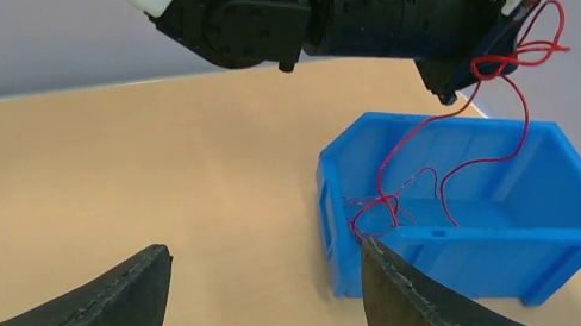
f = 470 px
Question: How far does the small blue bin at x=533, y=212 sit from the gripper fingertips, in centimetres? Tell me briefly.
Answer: The small blue bin at x=533, y=212 sits 42.7 centimetres from the gripper's fingertips.

